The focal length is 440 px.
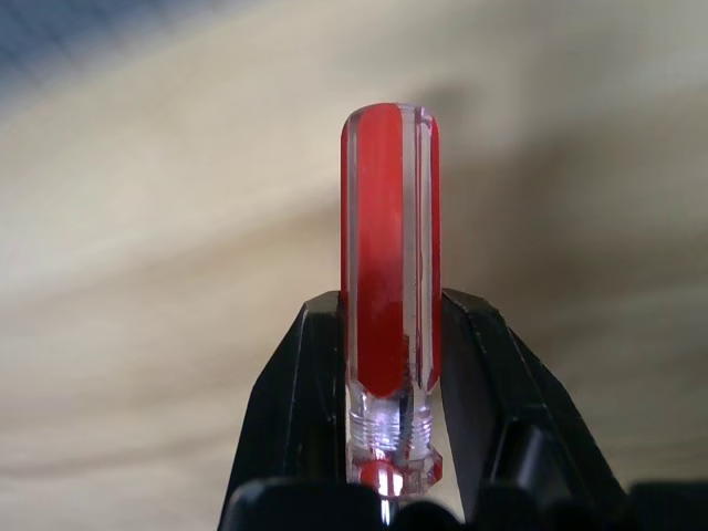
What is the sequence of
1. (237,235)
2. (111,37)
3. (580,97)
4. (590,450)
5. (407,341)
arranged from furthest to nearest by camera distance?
(111,37) → (237,235) → (580,97) → (407,341) → (590,450)

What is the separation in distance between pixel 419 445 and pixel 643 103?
104mm

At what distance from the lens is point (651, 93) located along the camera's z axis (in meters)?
0.112

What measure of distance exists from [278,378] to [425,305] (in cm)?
3.4

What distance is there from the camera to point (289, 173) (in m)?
0.146

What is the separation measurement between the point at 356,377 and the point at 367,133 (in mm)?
50

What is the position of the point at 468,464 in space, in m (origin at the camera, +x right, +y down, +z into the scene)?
(0.021, 0.035, 0.078)

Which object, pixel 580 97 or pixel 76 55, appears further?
pixel 76 55

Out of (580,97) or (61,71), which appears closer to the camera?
(580,97)

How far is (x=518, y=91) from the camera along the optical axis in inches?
4.83

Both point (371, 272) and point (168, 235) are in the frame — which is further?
point (168, 235)

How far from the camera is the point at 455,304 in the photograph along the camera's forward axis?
3.60 inches

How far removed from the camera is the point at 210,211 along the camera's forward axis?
0.509ft

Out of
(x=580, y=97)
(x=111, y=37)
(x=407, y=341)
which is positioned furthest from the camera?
(x=111, y=37)

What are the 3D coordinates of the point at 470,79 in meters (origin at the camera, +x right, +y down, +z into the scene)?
(0.035, -0.056, 0.128)

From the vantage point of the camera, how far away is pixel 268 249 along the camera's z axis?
0.491 feet

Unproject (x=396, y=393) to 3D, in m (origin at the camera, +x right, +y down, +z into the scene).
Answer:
(0.009, 0.025, 0.089)

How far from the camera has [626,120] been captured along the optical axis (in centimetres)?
11.3

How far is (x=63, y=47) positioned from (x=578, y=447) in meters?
0.242

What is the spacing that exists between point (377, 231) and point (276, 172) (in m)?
0.072

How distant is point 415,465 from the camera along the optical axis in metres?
0.093

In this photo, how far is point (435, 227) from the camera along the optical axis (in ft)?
0.297
